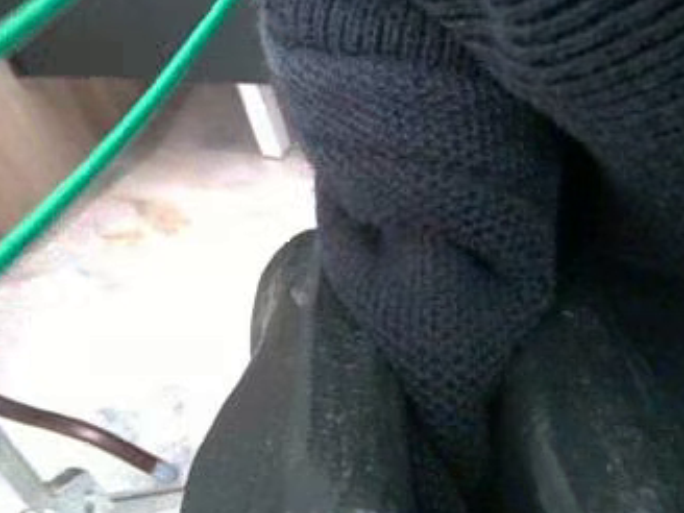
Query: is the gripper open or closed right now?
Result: open, with fabric between the fingers
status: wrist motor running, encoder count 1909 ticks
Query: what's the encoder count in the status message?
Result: the encoder count is 1909 ticks.
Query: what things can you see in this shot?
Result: there's a dark knit fabric, black gripper fingers, a green cable or tube, a brown tube-like piece and a bright, blotchy surface.
Query: I'd like the distance from the camera to the point at (405, 28). Report lengths in millimeters.
Result: 64 millimeters.
Query: For the log: distance between the black knit garment seen at (524, 84) and the point at (493, 278)? Report lengths in millimeters.
Result: 15 millimeters.
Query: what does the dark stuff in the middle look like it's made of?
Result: knitted yarn
